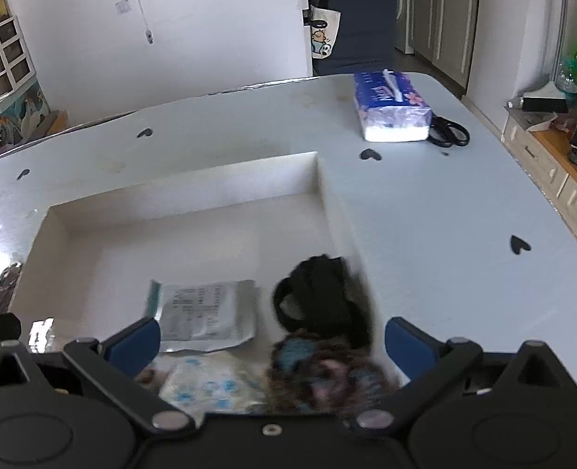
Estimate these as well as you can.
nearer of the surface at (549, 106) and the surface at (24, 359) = the surface at (24, 359)
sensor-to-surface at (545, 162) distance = 129.7 centimeters
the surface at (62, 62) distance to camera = 110.3 centimeters
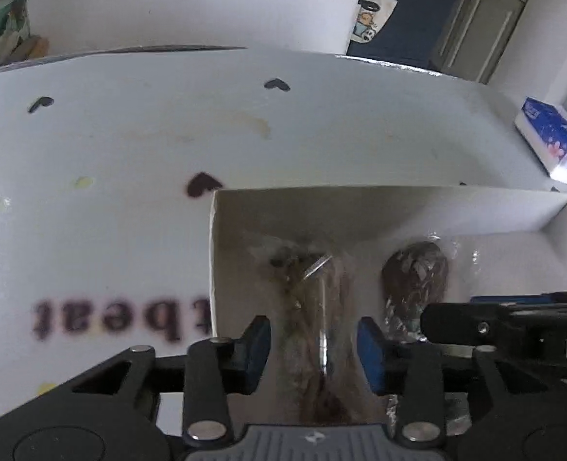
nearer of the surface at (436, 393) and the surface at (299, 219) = the surface at (436, 393)
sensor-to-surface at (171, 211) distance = 24.3 centimeters
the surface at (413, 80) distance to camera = 44.9 centimeters
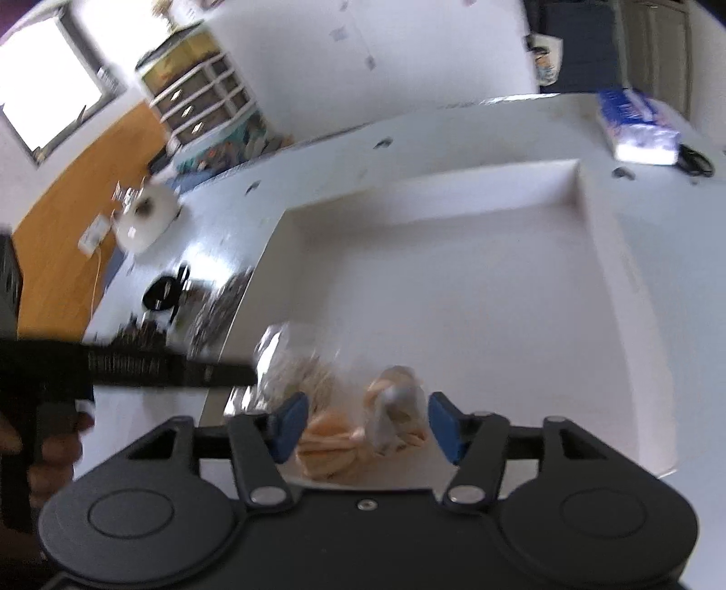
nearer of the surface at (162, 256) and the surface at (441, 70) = the surface at (162, 256)
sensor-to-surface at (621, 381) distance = 18.5 centimeters
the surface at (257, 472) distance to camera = 6.3 centimeters
